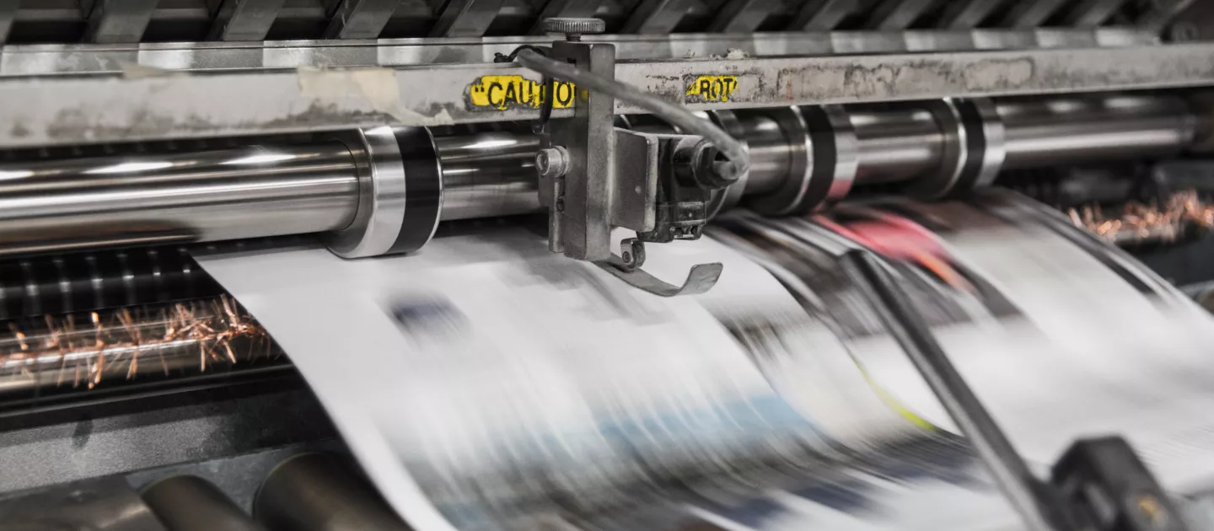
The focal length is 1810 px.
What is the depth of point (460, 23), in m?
1.154
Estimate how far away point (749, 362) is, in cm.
110.7
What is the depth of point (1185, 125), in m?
1.436
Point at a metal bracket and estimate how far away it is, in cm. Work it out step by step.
Pixel: (620, 182)
Edges: (555, 22), (676, 293)
Size in the image = sqrt((676 - 555)^2 + (293 - 22)^2) = 297 px
Physical size: about 17.5 cm
Depth = focal length * physical size / size in the image = 1810 * 17.5 / 297 = 106.6 cm
